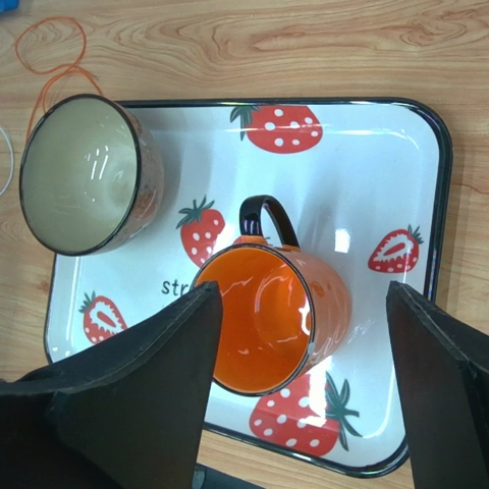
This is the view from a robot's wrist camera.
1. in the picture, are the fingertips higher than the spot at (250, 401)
Yep.
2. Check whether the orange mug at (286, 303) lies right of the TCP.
Nope.
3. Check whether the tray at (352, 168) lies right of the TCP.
Yep.
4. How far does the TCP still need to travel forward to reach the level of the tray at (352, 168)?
About 170 mm along the axis.
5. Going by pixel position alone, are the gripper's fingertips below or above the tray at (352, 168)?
The gripper's fingertips appear below the tray at (352, 168) in the shot.
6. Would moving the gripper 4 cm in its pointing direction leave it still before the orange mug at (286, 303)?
Yep.
